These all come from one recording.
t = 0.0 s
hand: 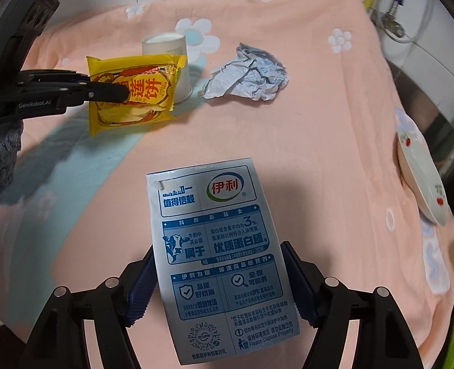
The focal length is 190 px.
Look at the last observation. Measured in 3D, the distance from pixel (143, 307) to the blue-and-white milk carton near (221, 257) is 5 centimeters.
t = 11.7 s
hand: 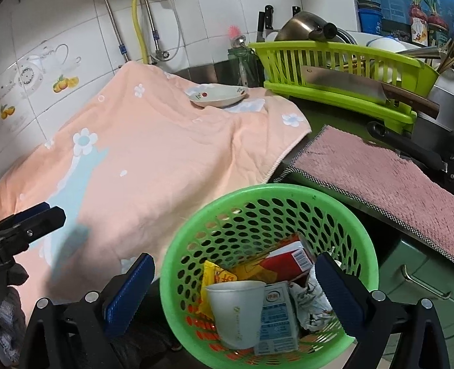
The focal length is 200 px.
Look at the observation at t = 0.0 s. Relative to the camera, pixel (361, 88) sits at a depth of 20 centimeters.
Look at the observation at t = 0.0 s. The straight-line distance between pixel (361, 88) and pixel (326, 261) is 24 centimeters.
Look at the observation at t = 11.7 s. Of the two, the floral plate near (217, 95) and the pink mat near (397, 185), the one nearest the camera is the pink mat.
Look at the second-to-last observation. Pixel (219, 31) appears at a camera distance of 26 centimeters.
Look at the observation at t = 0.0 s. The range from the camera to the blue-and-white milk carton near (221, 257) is 9 centimeters.
